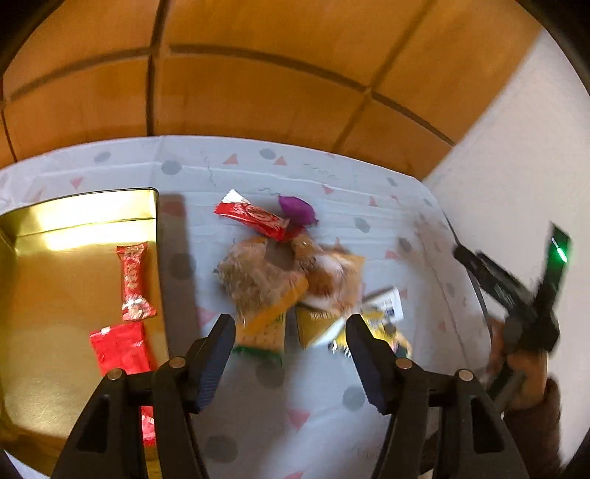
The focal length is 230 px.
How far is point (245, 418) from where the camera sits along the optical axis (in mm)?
165

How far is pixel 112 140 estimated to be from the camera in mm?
272

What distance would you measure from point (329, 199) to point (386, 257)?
0.132m

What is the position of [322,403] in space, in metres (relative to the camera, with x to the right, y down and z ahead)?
(0.032, 0.148, 0.194)

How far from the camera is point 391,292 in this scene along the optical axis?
302mm

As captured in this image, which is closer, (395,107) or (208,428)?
(208,428)

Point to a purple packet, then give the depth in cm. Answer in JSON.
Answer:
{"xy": [297, 209], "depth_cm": 27.9}

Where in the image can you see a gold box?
(74,217)

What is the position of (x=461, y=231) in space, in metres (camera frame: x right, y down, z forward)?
(0.516, -0.078, 0.540)

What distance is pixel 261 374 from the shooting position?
193 millimetres

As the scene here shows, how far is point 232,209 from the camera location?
0.268m

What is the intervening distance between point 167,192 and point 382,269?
1.054ft

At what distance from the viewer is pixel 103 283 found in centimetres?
17.3

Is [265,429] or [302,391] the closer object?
[265,429]

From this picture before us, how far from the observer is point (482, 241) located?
0.477 meters

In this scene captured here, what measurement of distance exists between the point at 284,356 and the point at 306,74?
42.1cm

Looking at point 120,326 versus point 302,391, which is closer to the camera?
point 120,326

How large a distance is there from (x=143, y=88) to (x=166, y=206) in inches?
8.88

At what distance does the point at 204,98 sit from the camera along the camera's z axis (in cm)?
29.3

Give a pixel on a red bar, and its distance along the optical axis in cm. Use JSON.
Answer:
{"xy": [253, 217], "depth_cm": 26.8}
